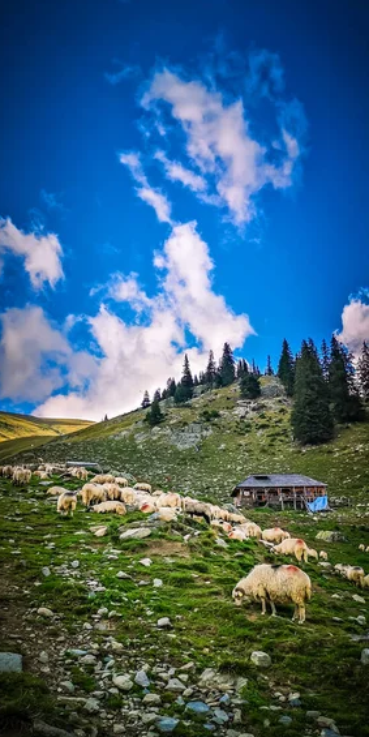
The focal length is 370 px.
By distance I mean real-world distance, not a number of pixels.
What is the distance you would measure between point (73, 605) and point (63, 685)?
135 inches

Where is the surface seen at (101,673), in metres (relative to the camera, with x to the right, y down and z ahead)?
(-1.45, 5.38, 6.51)

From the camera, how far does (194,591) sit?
441 inches

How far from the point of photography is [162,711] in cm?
569

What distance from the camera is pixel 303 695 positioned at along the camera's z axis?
6297mm

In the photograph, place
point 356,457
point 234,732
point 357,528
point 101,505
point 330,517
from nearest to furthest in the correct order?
point 234,732
point 101,505
point 357,528
point 330,517
point 356,457

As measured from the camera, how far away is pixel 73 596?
375 inches

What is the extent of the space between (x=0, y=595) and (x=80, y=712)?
506cm

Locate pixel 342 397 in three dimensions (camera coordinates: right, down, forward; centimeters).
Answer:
(3229, 651, 7543)

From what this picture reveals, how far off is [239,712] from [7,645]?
422 centimetres

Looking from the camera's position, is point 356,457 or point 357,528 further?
point 356,457

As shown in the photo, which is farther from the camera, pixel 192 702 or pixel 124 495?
pixel 124 495

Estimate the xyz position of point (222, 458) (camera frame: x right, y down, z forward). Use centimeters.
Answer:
(755, 1850, 7367)

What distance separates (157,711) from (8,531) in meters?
12.4

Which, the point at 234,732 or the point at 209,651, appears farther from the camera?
the point at 209,651

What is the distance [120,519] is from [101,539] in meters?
3.70

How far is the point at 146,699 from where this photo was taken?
19.3 feet

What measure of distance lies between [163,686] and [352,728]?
2.98m

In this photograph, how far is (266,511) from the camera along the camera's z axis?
145 ft

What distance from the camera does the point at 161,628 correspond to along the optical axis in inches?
343

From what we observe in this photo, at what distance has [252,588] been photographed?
10578 millimetres

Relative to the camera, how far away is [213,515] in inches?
969

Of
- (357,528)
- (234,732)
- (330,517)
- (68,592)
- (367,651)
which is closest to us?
(234,732)
